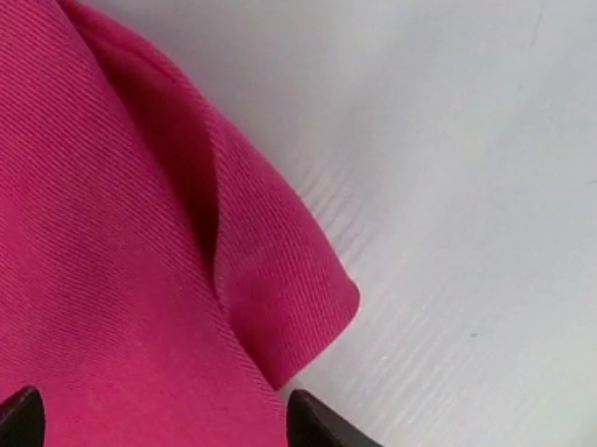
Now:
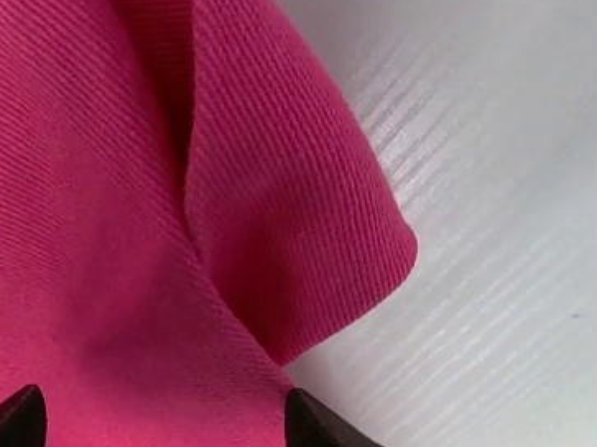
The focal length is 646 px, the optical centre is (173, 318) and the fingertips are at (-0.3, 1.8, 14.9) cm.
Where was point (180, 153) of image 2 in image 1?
[207, 243]
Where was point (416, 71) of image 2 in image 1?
[340, 180]
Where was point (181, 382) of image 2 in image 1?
[207, 409]
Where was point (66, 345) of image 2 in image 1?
[119, 391]
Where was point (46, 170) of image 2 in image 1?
[112, 261]
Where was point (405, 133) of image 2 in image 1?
[340, 220]
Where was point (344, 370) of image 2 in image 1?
[321, 393]
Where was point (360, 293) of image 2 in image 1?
[325, 330]
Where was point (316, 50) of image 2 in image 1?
[282, 173]
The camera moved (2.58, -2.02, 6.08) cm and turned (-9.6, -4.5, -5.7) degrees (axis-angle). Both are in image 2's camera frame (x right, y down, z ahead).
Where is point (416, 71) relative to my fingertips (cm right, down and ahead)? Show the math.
Match in image 1: (340, 180)
Lens distortion: small
Corrected for the turn = (340, 180) rotated by (9.6, 4.5, 5.7) degrees = (425, 78)
Parallax in x = 425 - 416 = 9 px, too small to triangulate
Depth ≈ 14.0 cm
Right of the camera = (x - centre x) × depth / focal length = (416 - 173) × 14.0 / 646 = 5.3 cm
Down from the camera = (y - centre y) × depth / focal length = (71 - 318) × 14.0 / 646 = -5.4 cm
Offset = (right, down, depth) - fingertips = (5.3, -5.4, 14.0) - (-0.3, 1.8, 14.9) = (5.6, -7.2, -0.9) cm
Between the fingers? no
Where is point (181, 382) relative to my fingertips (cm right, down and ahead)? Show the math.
Match in image 1: (207, 409)
Lens distortion: small
Corrected for the turn = (207, 409) rotated by (9.6, 4.5, 5.7) degrees = (254, 306)
Parallax in y = 306 - 382 = -76 px
Pixels from centre = 306 - 318 = -12 px
Depth = (focal length × move down - pixels from centre × move ahead) / parallax = (646 × (-2.02) - (-12) × 6.08) / (-76) = (-1304.92 - (-72.96)) / (-76) = -1231.96 / (-76) = 16.2 cm
Right of the camera = (x - centre x) × depth / focal length = (181 - 173) × 16.2 / 646 = 0.2 cm
Down from the camera = (y - centre y) × depth / focal length = (382 - 318) × 16.2 / 646 = 1.6 cm
Offset = (right, down, depth) - fingertips = (0.2, 1.6, 16.2) - (-0.3, 1.8, 14.9) = (0.5, -0.2, 1.3) cm
Between the fingers? maybe
